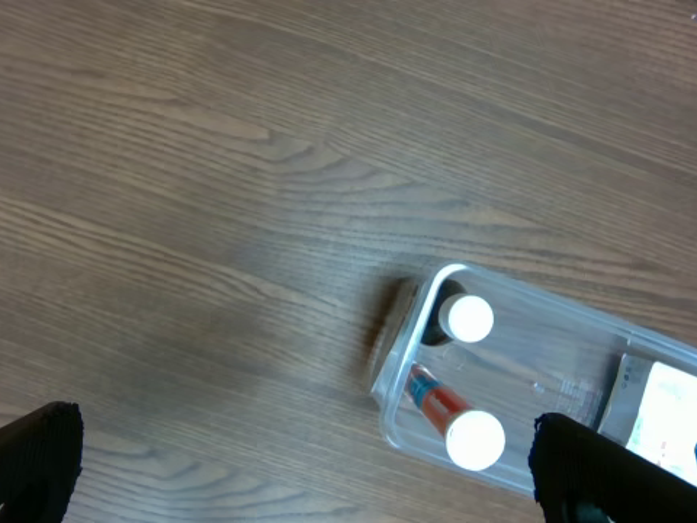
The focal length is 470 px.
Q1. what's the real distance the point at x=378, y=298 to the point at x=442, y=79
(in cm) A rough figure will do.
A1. 20

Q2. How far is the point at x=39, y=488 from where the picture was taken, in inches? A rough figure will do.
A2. 3

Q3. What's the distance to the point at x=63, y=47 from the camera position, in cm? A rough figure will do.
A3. 37

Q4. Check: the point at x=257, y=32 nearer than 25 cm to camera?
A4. no

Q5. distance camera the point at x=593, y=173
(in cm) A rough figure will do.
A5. 45

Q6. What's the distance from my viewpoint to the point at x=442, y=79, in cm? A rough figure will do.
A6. 43

